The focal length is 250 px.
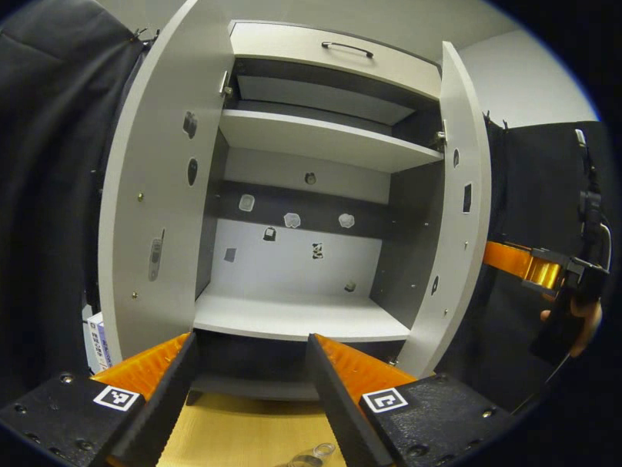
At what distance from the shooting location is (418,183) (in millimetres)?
562

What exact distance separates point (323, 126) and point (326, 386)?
0.453 meters

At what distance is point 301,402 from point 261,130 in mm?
773

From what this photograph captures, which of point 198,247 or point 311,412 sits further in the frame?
point 311,412

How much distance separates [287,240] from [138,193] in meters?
0.525

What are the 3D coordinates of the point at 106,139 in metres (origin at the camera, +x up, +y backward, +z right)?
(0.309, -0.465, -0.557)

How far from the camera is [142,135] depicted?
13.9 cm

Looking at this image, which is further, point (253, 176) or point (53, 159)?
point (253, 176)

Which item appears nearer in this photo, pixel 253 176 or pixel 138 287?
pixel 138 287

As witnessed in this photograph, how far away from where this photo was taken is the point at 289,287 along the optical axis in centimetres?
69.0

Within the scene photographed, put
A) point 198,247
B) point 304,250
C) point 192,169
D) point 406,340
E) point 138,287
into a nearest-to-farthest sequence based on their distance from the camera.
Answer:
point 138,287, point 192,169, point 198,247, point 406,340, point 304,250

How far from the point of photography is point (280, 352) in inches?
23.74

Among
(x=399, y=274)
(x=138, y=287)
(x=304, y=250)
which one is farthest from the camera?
(x=304, y=250)

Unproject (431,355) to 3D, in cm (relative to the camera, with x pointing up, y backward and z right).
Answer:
(-24.5, -35.8, 23.5)

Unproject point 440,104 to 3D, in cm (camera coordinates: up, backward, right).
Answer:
(32.2, -43.3, 32.1)

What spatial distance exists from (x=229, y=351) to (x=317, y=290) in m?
0.317

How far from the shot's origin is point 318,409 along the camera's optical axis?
0.500 m

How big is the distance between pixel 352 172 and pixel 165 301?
602 millimetres

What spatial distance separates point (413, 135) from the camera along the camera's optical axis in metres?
0.571

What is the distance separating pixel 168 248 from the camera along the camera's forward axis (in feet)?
0.785

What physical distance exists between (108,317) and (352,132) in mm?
491

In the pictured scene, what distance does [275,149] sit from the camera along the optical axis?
60.8 cm

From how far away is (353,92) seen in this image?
1.670ft
